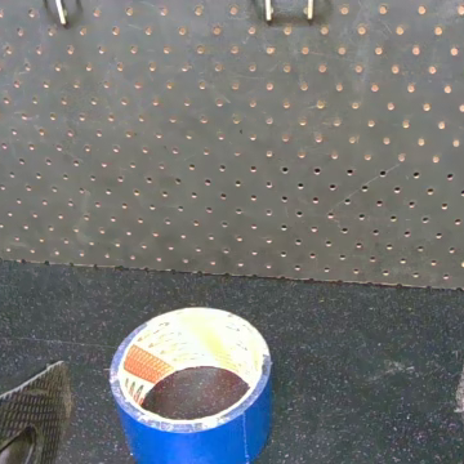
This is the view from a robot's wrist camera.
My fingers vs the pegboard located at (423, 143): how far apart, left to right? right by 11.3 centimeters
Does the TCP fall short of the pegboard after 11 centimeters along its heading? yes
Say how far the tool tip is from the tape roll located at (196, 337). 19.2 centimeters
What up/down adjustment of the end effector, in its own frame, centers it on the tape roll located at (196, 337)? down by 12.0 centimeters
